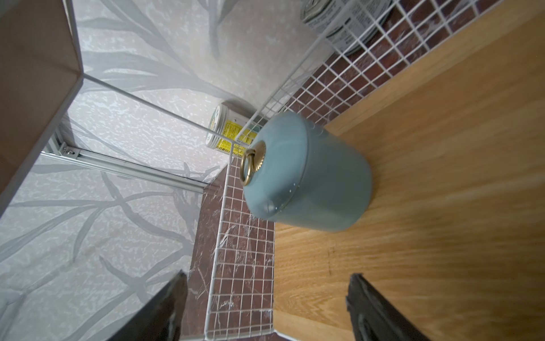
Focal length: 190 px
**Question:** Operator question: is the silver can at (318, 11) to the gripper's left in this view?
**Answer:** No

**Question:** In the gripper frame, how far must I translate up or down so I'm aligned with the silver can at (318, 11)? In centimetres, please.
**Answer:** The up/down offset of the silver can at (318, 11) from the tool axis, in the gripper's own frame, is 13.7 cm up.

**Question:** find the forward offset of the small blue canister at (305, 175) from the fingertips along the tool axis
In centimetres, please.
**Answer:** The small blue canister at (305, 175) is 3.9 cm ahead.

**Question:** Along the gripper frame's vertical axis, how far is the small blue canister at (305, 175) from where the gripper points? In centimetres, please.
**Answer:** In the gripper's frame, the vertical correction needed to align with the small blue canister at (305, 175) is 3.5 cm up.

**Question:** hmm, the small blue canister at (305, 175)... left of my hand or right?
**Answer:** Confirmed: right.

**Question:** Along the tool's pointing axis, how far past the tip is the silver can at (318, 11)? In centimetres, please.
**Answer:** 17.5 cm forward.

